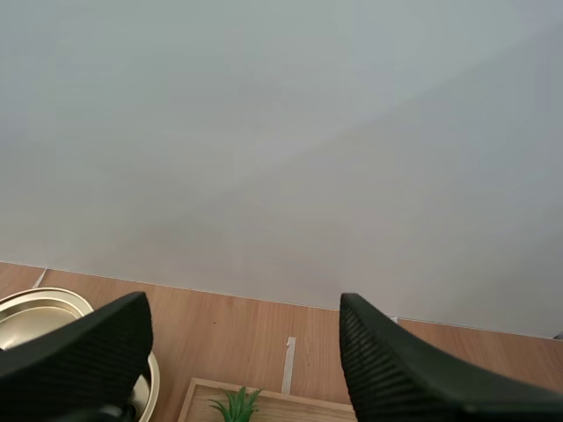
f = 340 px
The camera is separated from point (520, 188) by 35.9 cm.
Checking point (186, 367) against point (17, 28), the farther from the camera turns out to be point (186, 367).
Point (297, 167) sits 37.9 cm from the camera.
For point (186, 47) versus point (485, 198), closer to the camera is point (186, 47).
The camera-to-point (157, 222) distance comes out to 48.1 cm.
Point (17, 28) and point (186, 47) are 15.9 cm apart.
